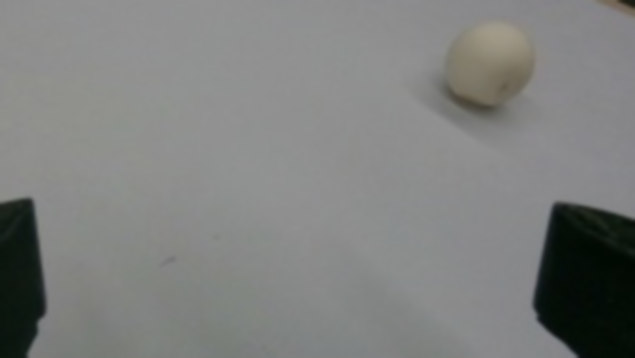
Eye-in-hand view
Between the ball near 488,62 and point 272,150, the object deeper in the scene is the ball near 488,62.
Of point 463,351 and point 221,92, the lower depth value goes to point 463,351.
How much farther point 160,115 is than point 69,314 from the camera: 0.068 m.
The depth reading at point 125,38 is 0.239 m.
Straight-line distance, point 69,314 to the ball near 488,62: 0.207 m.
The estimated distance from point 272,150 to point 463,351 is 0.101 m.
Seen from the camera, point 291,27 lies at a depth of 0.281 m.
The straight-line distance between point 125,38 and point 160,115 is 0.060 m.
